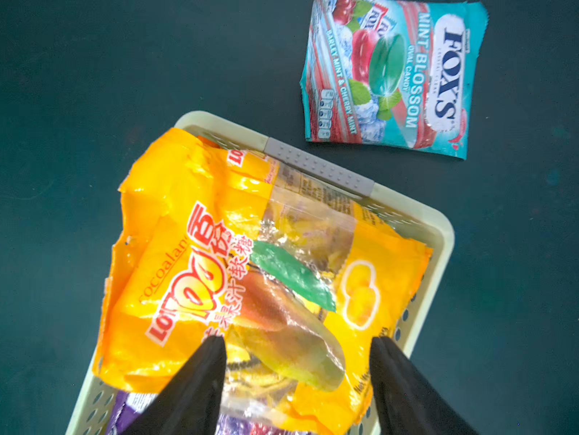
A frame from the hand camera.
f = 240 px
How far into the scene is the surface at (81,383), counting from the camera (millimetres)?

about 273 mm

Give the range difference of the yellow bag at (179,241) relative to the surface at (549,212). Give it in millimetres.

about -114 mm

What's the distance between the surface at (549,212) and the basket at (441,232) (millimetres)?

about 182 mm

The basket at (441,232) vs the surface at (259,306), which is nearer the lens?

the surface at (259,306)

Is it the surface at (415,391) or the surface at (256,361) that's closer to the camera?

the surface at (415,391)

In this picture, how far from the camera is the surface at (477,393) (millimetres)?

about 256 mm

